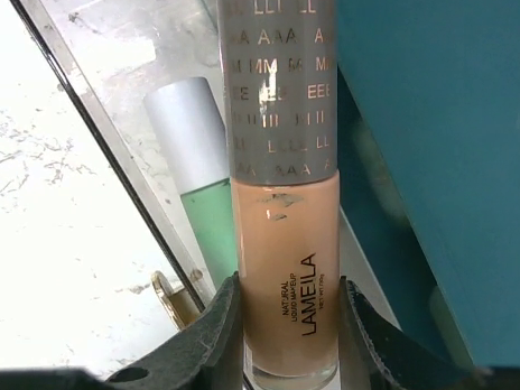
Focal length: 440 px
<question>Looking at this photo, what's the depth of the mint-green tube seen at (x=209, y=204) (cm)?</question>
<answer>Approximately 18.9 centimetres.</answer>
<question>how much do we shift the wrist sideways to center the fingers on the mint-green tube seen at (x=209, y=204)
Answer in cm.</question>
<answer>Left 3.7 centimetres.</answer>
